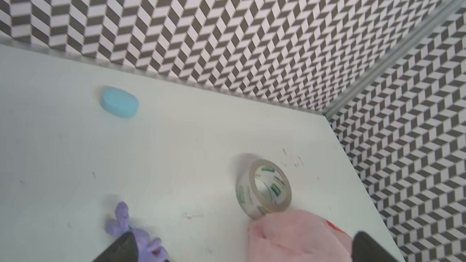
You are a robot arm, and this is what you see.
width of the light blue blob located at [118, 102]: 42 mm
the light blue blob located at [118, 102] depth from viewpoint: 394 mm
